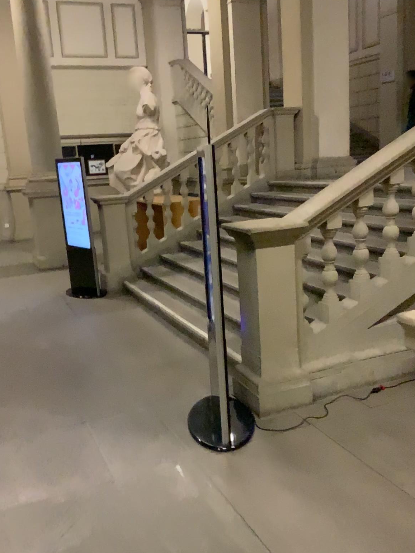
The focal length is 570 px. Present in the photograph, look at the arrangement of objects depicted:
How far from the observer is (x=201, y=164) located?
3808 millimetres

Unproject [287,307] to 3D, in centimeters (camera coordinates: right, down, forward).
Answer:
(54, 21, 385)

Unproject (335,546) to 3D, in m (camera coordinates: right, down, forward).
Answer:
(0.58, 1.21, 2.54)

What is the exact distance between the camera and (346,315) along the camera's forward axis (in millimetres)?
4217

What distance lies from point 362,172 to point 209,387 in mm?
1938

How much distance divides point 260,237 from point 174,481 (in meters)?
1.62

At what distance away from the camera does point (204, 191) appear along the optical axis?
3.87 m

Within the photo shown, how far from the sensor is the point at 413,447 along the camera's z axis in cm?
329

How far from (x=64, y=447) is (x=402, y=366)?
8.18ft

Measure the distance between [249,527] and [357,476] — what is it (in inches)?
28.1

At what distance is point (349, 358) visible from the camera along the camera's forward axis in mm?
4203

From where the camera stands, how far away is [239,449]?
11.3 ft

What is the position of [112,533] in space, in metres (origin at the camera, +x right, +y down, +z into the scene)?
(-0.46, 1.23, 2.75)

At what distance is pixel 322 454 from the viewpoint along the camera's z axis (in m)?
3.32

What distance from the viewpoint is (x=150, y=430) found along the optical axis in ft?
12.3

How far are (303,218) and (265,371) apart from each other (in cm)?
107

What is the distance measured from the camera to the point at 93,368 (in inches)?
193
